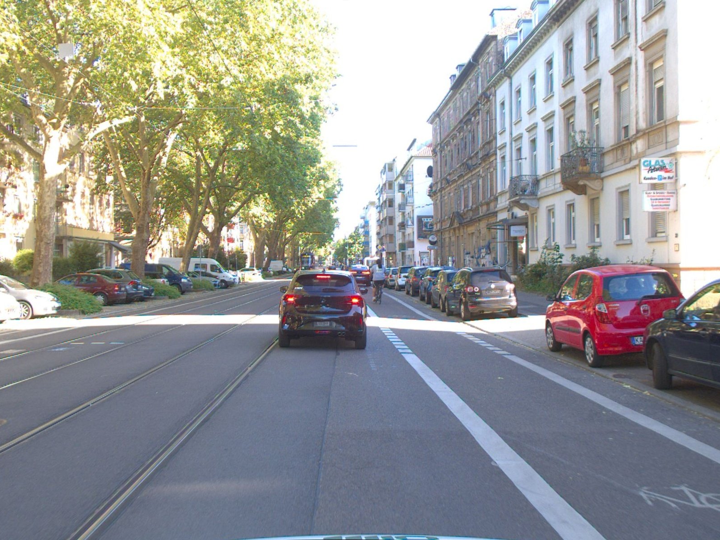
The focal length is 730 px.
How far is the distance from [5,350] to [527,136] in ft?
100

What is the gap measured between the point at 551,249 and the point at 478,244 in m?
17.3

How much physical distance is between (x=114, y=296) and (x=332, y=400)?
87.6 feet

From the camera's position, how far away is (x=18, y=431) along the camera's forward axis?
678 centimetres

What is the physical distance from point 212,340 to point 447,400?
796 centimetres

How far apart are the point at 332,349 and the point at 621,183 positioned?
1718 cm

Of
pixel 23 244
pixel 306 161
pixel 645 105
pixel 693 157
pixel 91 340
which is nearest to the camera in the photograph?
pixel 91 340

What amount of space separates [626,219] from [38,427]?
23.9 metres

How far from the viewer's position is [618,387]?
9.82 m

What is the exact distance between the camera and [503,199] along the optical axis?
44.1 m

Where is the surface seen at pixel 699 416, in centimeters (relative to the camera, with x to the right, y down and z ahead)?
(366, 151, 794)

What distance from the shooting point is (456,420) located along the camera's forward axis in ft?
24.4

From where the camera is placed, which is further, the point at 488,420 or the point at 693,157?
the point at 693,157

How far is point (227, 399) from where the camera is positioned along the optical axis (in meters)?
8.51

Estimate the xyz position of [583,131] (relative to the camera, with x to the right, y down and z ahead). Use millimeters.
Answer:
(8599, -5077, 28140)

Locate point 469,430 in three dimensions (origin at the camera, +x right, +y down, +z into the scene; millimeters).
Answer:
(1038, 1452, 6912)

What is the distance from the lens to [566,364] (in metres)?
12.1

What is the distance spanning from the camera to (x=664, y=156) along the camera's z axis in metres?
22.6

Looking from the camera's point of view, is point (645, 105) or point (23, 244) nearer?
point (645, 105)

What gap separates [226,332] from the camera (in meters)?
17.1

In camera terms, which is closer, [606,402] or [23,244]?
[606,402]

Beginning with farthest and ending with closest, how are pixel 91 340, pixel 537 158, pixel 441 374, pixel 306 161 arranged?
pixel 306 161, pixel 537 158, pixel 91 340, pixel 441 374

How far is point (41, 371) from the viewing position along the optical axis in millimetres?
10850
